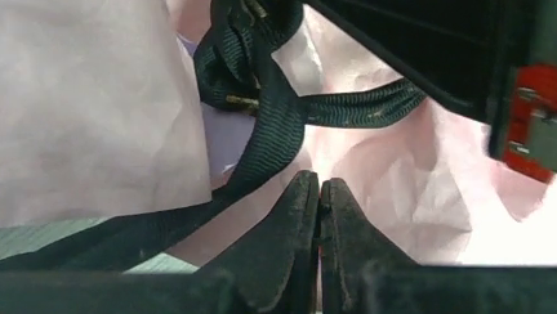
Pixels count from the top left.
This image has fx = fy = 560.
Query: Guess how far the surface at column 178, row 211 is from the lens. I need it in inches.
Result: 6.7 inches.
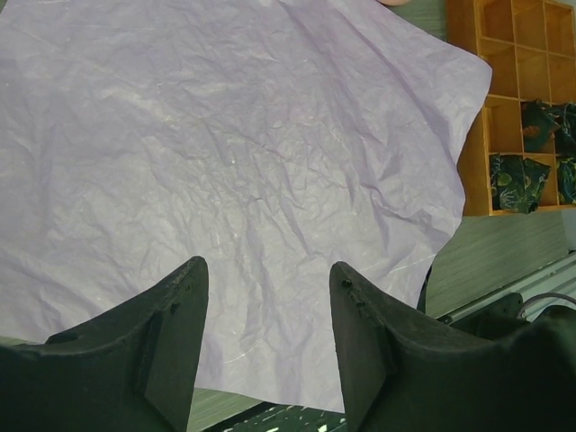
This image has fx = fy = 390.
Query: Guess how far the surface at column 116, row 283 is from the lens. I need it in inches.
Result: 14.0 inches.
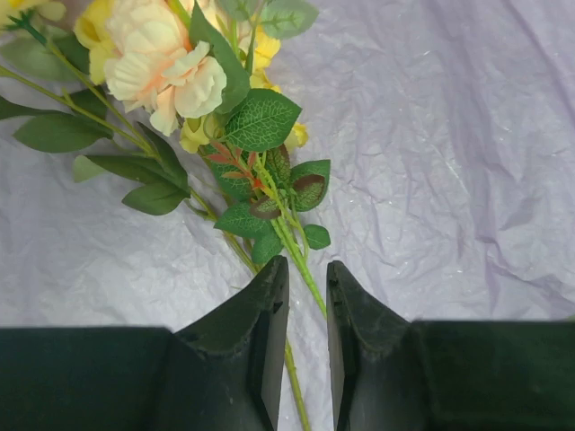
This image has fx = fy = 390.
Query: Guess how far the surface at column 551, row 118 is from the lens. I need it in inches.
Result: 13.4 inches.
